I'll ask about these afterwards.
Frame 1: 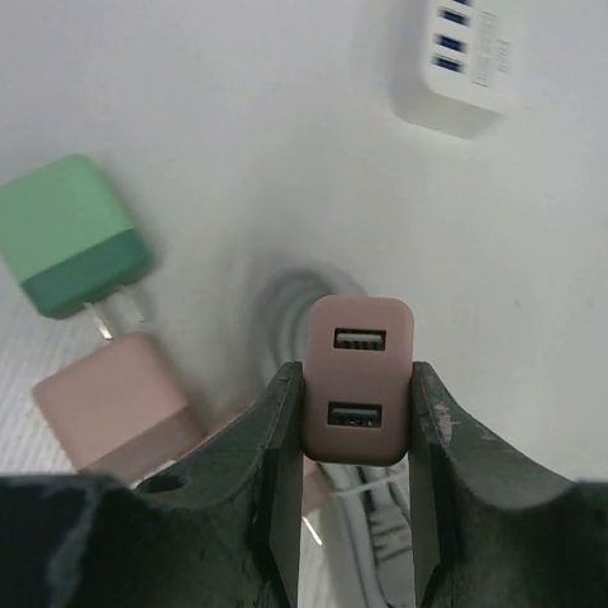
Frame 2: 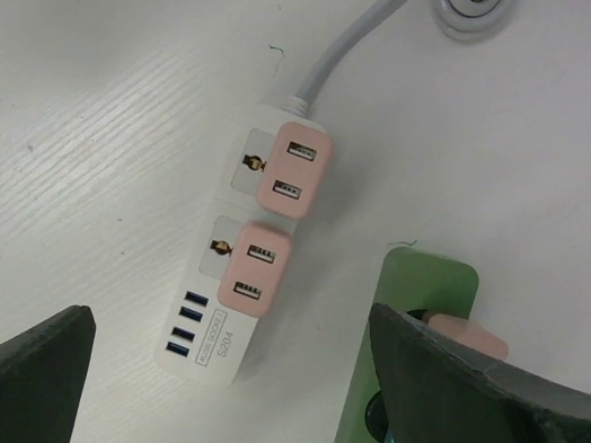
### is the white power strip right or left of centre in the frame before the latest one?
Right

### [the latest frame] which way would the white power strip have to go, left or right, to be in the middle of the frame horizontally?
Right

